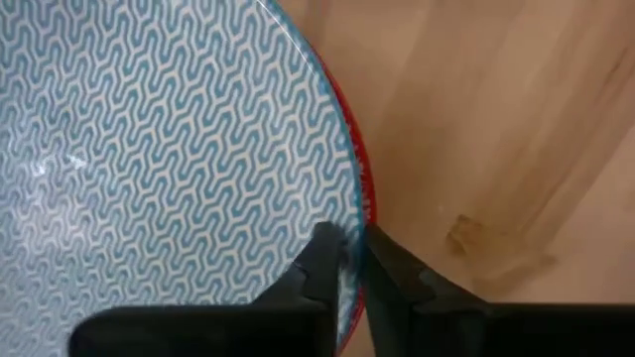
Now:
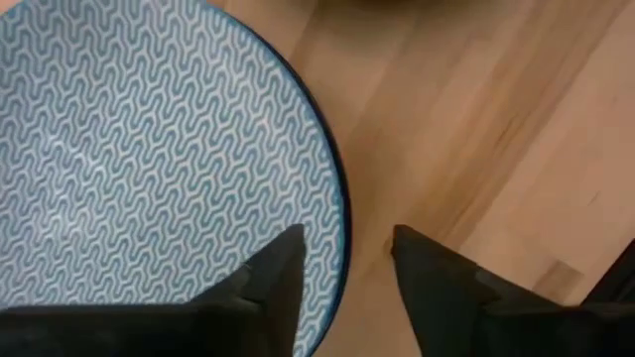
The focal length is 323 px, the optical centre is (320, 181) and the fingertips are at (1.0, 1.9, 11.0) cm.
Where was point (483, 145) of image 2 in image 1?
[582, 89]
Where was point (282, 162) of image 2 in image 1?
[289, 148]
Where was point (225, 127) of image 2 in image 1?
[223, 103]
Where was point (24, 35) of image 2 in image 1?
out of view
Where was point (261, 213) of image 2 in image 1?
[263, 211]
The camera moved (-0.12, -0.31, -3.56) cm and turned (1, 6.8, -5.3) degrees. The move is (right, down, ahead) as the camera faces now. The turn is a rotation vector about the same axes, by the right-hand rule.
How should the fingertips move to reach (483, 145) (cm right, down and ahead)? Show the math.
Match in image 1: (582, 89)
Lens distortion: small
Corrected for the turn = (582, 89) rotated by (-1, -6.8, 5.3) degrees = (529, 123)
Parallax in x = 529 - 483 = 46 px
Pixels from centre = 529 - 320 = 209 px
Depth = (focal length · move right - pixels from centre · move ahead) / parallax = (323 · (-0.12) - 209 · (-3.56)) / 46 = (-38.76 - (-744.04)) / 46 = 705.28 / 46 = 15.3 cm
Right of the camera = (x - centre x) · depth / focal length = (483 - 320) · 15.3 / 323 = 7.7 cm
Down from the camera = (y - centre y) · depth / focal length = (145 - 181) · 15.3 / 323 = -1.7 cm
Offset = (right, down, depth) - fingertips = (7.7, -1.7, 15.3) - (1.0, 1.9, 11.0) = (6.7, -3.6, 4.3) cm
Would the fingertips close on that exact spot? no
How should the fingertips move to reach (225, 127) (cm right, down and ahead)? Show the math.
Match in image 1: (223, 103)
Lens distortion: small
Corrected for the turn = (223, 103) rotated by (-1, -6.8, 5.3) degrees = (188, 95)
Parallax in x = 188 - 225 = -37 px
Pixels from centre = 188 - 320 = -132 px
Depth = (focal length · move right - pixels from centre · move ahead) / parallax = (323 · (-0.12) - (-132) · (-3.56)) / (-37) = (-38.76 - 469.92) / (-37) = -508.68 / (-37) = 13.7 cm
Right of the camera = (x - centre x) · depth / focal length = (225 - 320) · 13.7 / 323 = -4.0 cm
Down from the camera = (y - centre y) · depth / focal length = (127 - 181) · 13.7 / 323 = -2.3 cm
Offset = (right, down, depth) - fingertips = (-4.0, -2.3, 13.7) - (1.0, 1.9, 11.0) = (-5.0, -4.2, 2.7) cm
Would the fingertips close on that exact spot? no
